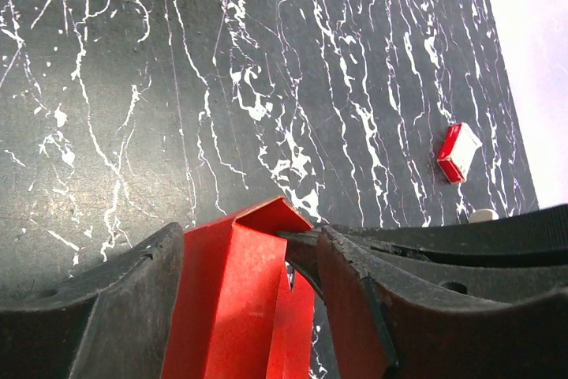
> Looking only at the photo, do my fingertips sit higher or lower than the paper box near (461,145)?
lower
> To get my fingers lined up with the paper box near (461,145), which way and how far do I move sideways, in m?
right 0.246 meters
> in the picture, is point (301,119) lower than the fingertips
no
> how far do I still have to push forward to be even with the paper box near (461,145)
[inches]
8.5 inches
